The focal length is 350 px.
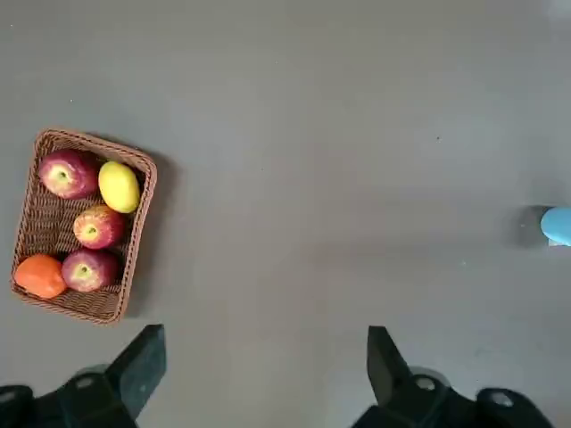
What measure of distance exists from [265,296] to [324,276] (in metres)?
0.113

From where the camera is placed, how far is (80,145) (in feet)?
1.880

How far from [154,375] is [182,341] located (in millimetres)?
559

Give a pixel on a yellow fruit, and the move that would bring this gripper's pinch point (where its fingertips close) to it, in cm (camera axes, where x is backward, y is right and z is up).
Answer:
(119, 186), offset (-39.3, -25.8, 10.2)

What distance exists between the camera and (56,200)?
1.943 ft

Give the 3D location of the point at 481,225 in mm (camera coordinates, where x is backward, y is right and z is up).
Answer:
(-606, 342, -11)

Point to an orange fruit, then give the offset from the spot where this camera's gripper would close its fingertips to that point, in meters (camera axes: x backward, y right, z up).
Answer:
[39, 275], offset (-0.403, -0.395, -0.042)

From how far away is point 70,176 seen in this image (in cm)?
53.4

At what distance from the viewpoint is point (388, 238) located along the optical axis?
2.006 feet

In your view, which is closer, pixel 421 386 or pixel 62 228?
pixel 421 386

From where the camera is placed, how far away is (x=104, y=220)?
0.559 m

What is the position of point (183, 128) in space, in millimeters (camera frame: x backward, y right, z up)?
(-589, -177, 154)

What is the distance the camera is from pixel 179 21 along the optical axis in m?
0.565

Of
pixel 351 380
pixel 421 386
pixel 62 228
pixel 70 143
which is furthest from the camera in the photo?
pixel 351 380

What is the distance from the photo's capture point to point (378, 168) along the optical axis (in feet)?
1.949

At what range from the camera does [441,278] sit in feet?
2.036

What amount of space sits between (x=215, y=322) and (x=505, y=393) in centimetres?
59.8

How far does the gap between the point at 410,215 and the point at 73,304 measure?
607mm

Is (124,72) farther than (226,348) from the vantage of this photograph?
No
